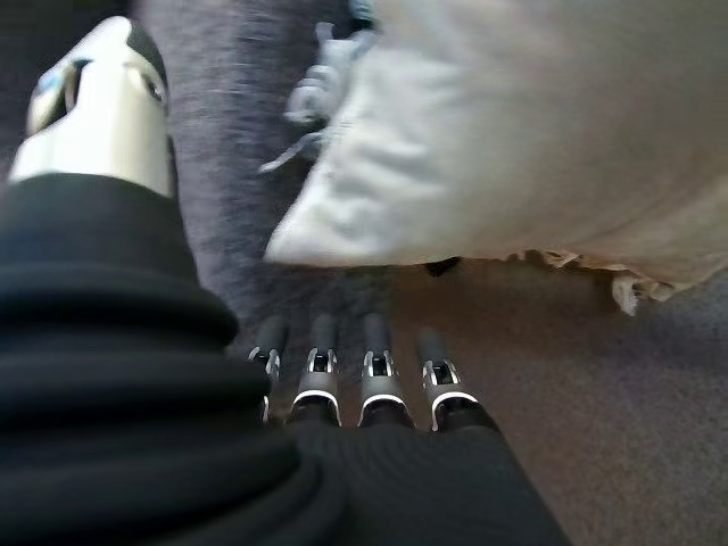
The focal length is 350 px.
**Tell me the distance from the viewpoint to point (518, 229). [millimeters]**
195 millimeters

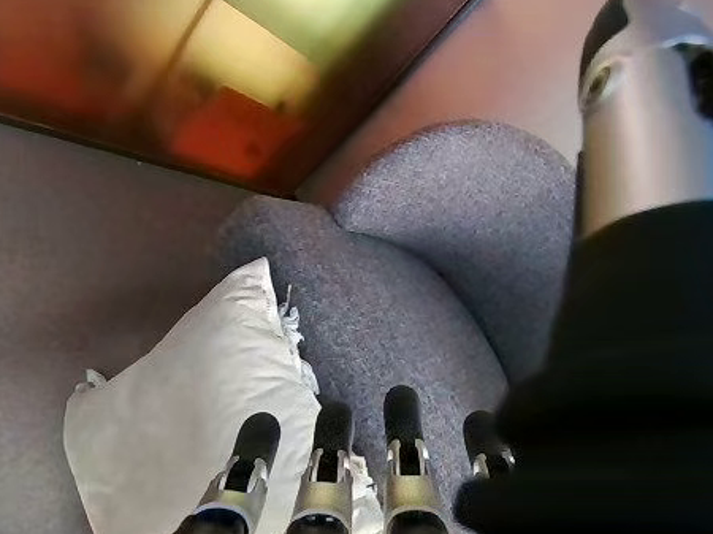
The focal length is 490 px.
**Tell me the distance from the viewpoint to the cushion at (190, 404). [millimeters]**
603 millimeters

